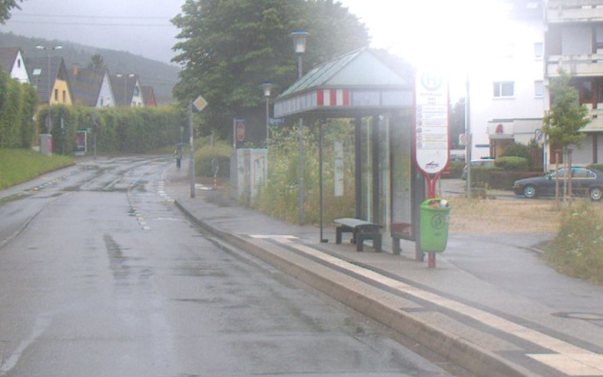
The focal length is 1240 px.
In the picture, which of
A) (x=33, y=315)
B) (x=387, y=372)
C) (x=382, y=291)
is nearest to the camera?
(x=387, y=372)

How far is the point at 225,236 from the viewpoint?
2618cm

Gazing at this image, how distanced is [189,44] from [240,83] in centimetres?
348

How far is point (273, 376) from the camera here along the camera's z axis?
9.20m

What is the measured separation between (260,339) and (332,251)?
31.2 feet

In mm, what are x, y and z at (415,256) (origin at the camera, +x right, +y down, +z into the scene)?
(1818, 1034, 19913)

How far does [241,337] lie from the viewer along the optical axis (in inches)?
446

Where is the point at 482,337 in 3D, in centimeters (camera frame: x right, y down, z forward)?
(149, 117, 1031)

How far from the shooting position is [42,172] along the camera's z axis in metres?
73.0

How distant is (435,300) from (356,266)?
439 cm

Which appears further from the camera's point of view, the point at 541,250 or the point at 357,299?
the point at 541,250

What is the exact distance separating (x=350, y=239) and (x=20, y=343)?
524 inches

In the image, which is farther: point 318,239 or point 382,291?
point 318,239

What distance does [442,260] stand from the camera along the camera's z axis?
19227 mm

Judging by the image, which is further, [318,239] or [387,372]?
[318,239]

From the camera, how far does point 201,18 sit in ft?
230

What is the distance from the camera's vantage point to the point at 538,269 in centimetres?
1818

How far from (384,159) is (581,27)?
4550cm

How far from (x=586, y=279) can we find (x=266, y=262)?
4.90 metres

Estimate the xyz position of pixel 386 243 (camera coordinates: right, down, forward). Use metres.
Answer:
(1.49, 0.92, 21.73)

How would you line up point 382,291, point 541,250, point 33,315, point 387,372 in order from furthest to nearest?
point 541,250 > point 382,291 > point 33,315 > point 387,372

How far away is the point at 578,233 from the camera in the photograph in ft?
64.2

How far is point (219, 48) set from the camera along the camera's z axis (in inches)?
2694
